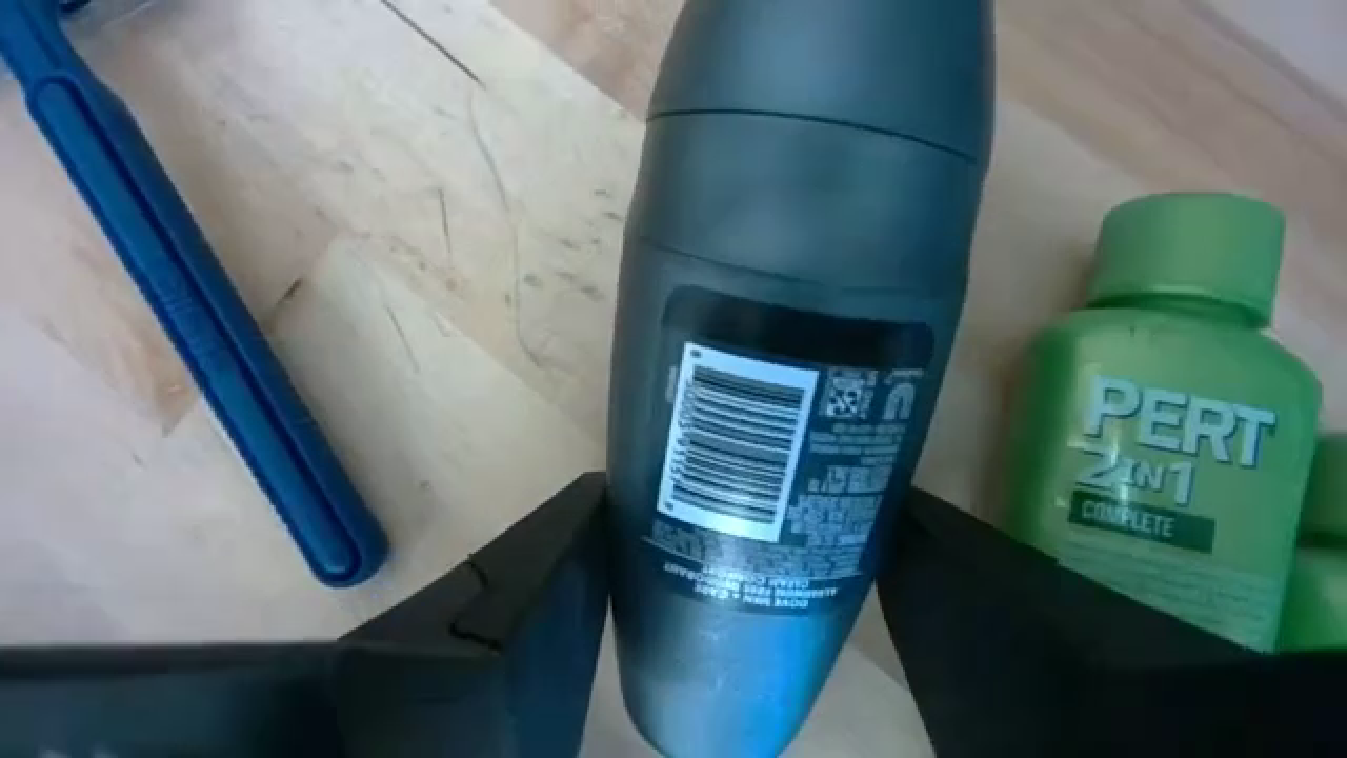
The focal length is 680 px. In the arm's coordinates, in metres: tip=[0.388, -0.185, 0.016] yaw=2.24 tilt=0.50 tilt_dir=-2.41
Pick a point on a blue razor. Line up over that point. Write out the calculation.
Blue razor: at (200, 316)
Spot straight below the gripper: (742, 504)
Gap right in the picture ≈ -0.080 m
Gap up in the picture ≈ 0.028 m
Picture right, in the arm's axes = (cos(yaw), sin(yaw)) = (cos(2.24), sin(2.24)) = (-0.620, 0.784)
Picture up, in the arm's axes = (-sin(yaw), cos(yaw)) = (-0.784, -0.620)
Move = gap right × picture right + gap up × picture up = -0.080 × (-0.620, 0.784) + 0.028 × (-0.784, -0.620) = (0.028, -0.080) m
New position = tip + move = (0.388, -0.185) + (0.028, -0.080) = (0.416, -0.265) m
Length of the move = √(0.028² + (-0.080)²) = 0.085 m
Lined up before the move (within 0.02 m)? 0.085 ≥ 0.02, so no
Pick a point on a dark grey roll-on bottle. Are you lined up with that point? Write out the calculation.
Dark grey roll-on bottle: at (790, 401)
Spot straight below the gripper: (742, 504)
Gap right in the picture ≈ 0.004 m
Gap up in the picture ≈ 0.011 m
Picture right, in the arm's axes = (cos(yaw), sin(yaw)) = (cos(2.24), sin(2.24)) = (-0.620, 0.784)
Picture up, in the arm's axes = (-sin(yaw), cos(yaw)) = (-0.784, -0.620)
Move = gap right × picture right + gap up × picture up = 0.004 × (-0.620, 0.784) + 0.011 × (-0.784, -0.620) = (-0.011, -0.004) m
New position = tip + move = (0.388, -0.185) + (-0.011, -0.004) = (0.377, -0.189) m
Length of the move = √((-0.011)² + (-0.004)²) = 0.012 m
Lined up (within 0.02 m)? 0.012 < 0.02, so yes
